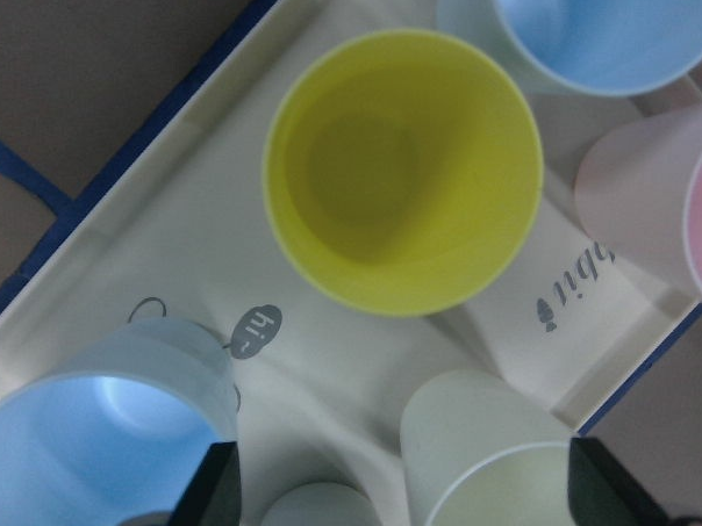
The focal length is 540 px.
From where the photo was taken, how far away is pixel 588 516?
133 mm

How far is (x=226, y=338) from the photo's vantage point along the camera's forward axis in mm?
232

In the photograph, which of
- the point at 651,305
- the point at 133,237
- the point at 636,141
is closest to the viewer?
the point at 636,141

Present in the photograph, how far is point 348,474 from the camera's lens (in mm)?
252

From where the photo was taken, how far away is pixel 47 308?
8.56 inches

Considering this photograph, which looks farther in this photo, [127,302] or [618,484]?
[127,302]

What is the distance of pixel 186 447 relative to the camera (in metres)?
0.225

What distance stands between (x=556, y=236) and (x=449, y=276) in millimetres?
99

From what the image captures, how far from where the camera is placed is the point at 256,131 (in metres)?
0.214

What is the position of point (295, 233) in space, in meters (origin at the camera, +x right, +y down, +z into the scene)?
(-0.016, -0.009, 0.159)

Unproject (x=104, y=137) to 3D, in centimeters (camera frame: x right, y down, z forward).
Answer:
(-9.6, -4.9, 21.1)

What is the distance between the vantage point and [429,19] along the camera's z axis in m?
0.213

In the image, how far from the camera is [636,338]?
252mm

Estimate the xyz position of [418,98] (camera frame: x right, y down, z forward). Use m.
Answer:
(0.024, -0.057, 0.186)

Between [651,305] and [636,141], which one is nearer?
[636,141]

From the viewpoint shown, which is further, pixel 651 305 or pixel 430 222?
pixel 651 305

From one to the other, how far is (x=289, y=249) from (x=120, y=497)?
12.2cm

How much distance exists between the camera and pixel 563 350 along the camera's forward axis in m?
0.252

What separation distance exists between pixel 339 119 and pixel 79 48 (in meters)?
0.102

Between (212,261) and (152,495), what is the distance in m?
0.091

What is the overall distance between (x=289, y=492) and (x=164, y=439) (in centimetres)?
6.1

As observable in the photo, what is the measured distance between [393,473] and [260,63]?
0.626 ft

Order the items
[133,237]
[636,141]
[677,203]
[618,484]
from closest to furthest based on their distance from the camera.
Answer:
1. [618,484]
2. [677,203]
3. [636,141]
4. [133,237]
